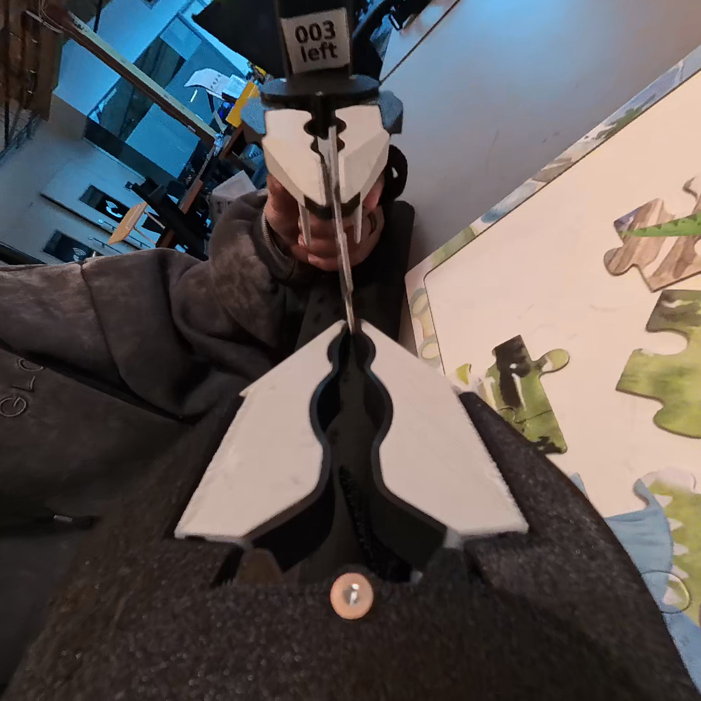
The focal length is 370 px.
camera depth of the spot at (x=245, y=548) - 6.1 centimetres
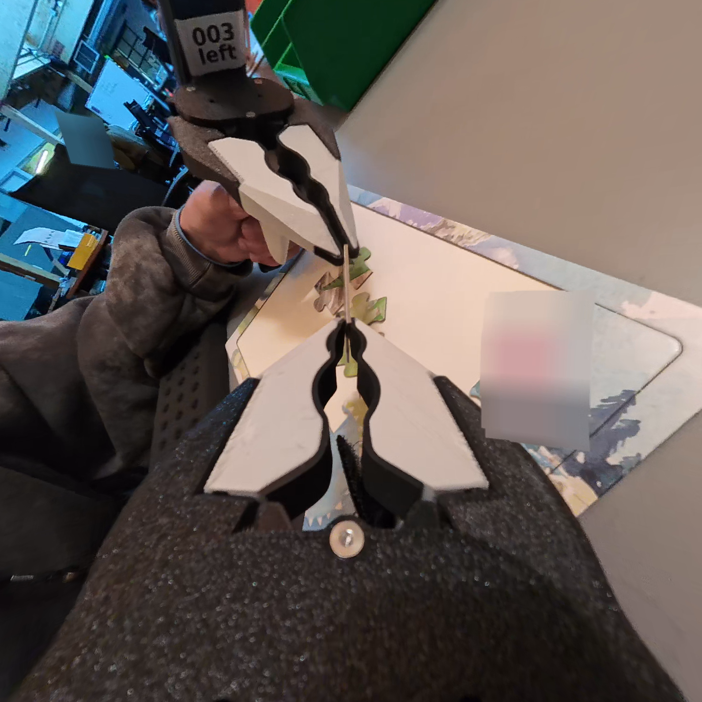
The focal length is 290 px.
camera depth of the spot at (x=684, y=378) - 10.2 centimetres
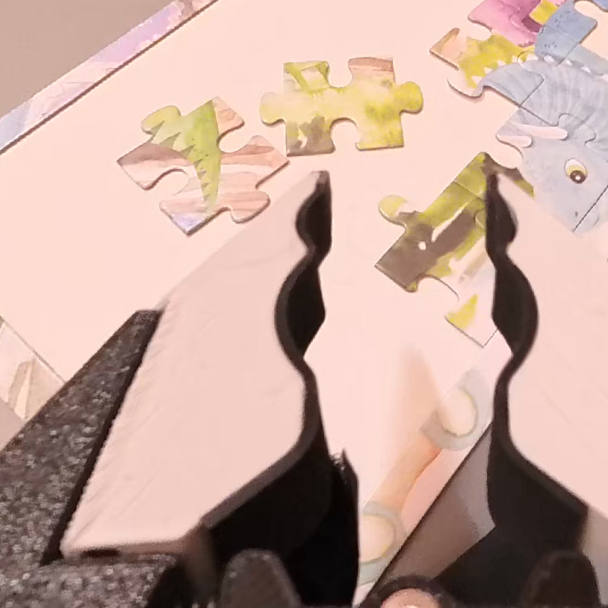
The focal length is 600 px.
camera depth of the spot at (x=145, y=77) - 25.5 centimetres
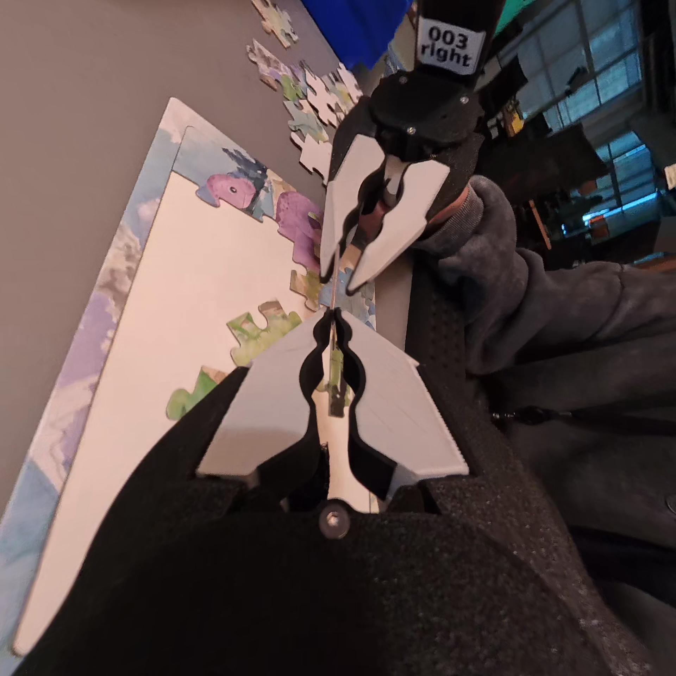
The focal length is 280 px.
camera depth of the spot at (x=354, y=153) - 18.4 centimetres
